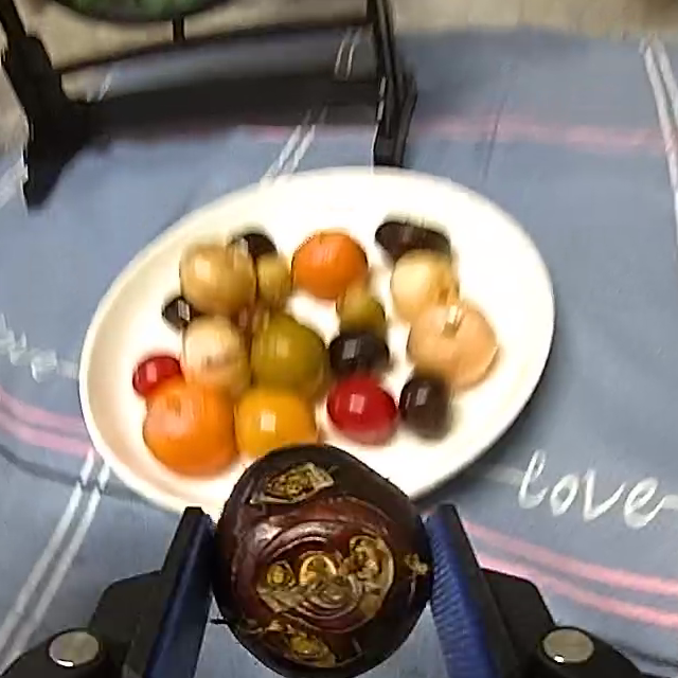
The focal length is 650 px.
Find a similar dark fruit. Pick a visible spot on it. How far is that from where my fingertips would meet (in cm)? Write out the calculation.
Where the fingertips would meet: pixel (331, 538), depth ~ 12.9 cm
Similar dark fruit: pixel (316, 569), depth ~ 10.5 cm
Forward = object depth - fingertip depth = 10.5 - 12.9 = -2.4 cm
Right of the fingertips ~ -0.3 cm
Down from the fingertips ~ -0.1 cm
Total distance = sqrt(forward**2 + right**2 + down**2) = sqrt((-2.4)**2 + (-0.3)**2 + (-0.1)**2) = 2.4 cm
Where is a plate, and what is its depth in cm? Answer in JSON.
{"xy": [524, 283], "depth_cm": 33.2}
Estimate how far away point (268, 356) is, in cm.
30.9
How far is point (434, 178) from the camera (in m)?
0.45
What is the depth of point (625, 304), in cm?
33.2
